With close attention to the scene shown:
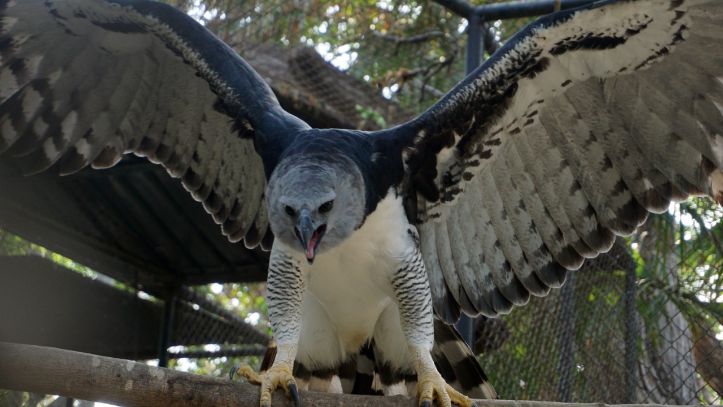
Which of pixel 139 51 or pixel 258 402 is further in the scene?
pixel 139 51

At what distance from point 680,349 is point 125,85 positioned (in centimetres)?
423

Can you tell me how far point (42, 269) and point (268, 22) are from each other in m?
2.14

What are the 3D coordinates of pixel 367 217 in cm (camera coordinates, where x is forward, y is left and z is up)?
(305, -3, -6)

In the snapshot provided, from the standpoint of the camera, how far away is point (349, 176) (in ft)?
9.55

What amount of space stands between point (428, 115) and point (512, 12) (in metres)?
1.22

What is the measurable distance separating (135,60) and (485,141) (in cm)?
196

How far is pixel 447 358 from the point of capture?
3.48 m

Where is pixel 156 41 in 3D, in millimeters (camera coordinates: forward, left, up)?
(3717, 1095, 863)

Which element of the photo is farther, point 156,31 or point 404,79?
point 404,79

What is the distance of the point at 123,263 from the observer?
4.89 m

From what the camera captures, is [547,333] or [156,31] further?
[547,333]

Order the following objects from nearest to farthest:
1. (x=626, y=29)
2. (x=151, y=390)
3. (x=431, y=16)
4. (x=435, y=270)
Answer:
(x=151, y=390) < (x=626, y=29) < (x=435, y=270) < (x=431, y=16)

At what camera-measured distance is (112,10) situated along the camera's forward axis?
138 inches

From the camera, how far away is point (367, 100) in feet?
17.8

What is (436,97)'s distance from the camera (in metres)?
6.30

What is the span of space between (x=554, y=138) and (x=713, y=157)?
718mm

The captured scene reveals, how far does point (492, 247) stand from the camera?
3.67 metres

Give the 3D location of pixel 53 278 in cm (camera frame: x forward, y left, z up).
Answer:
(417, 184, -45)

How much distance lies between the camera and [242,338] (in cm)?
538

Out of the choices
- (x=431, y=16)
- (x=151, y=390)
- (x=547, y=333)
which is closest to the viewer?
(x=151, y=390)

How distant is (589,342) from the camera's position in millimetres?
4398

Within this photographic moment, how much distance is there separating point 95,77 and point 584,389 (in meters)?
3.45
